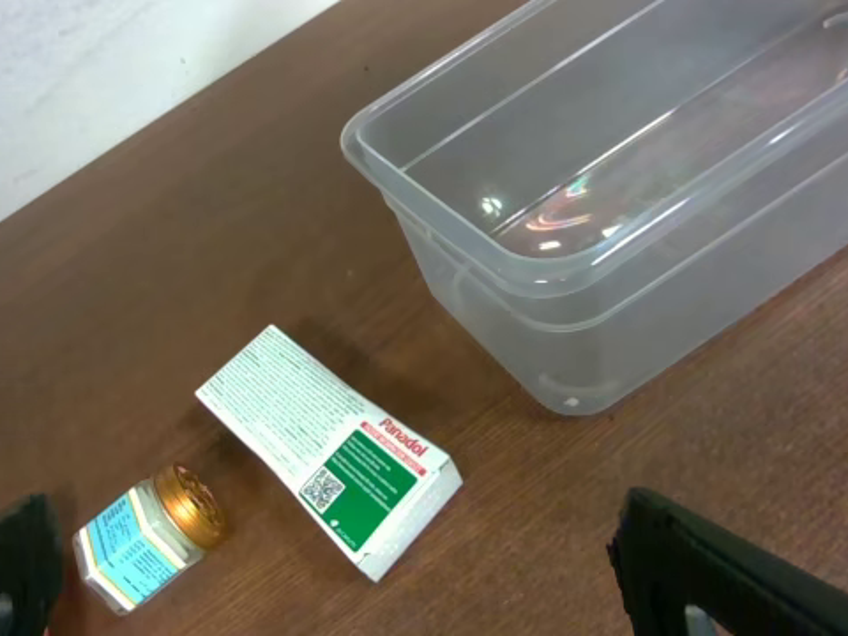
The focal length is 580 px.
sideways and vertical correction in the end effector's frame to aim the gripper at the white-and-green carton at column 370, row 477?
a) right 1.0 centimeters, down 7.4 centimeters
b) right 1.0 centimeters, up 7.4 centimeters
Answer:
a)
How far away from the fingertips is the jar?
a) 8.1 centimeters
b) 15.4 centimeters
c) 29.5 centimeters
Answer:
b)
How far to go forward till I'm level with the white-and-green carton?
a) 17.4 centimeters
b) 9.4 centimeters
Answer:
b)
